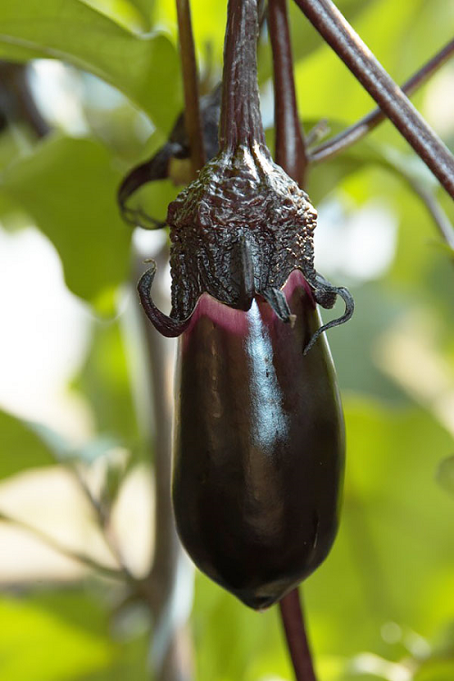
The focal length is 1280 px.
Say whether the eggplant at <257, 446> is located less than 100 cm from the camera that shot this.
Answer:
yes
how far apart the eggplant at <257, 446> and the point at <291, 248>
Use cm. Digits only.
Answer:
6
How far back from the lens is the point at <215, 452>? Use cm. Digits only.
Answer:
40
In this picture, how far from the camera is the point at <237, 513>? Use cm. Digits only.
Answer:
41
